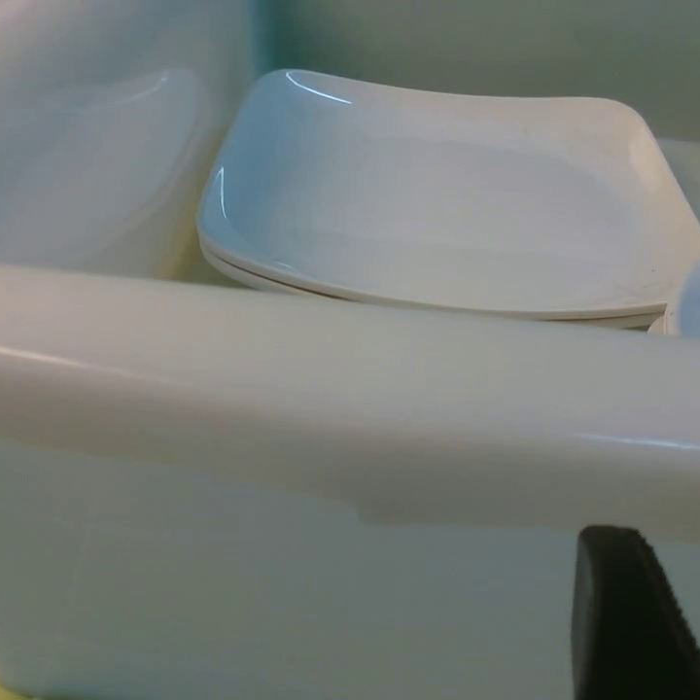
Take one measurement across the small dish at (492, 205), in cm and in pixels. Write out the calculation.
True size ≈ 24.0 cm
Edge pixels: (212, 175), (696, 220)
Apparent size = √((696 − 212)² + (220 − 175)²) = 486 px
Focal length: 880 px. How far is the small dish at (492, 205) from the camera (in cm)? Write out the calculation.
Distance = focal length × true size ÷ apparent size = 880 × 24.0 ÷ 486 = 43.5 cm
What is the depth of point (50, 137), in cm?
28.0
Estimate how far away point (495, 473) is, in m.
0.118
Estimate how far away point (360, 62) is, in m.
0.564
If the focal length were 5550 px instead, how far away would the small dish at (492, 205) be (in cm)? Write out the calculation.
Distance = focal length × true size ÷ apparent size = 5550 × 24.0 ÷ 486 = 274.1 cm
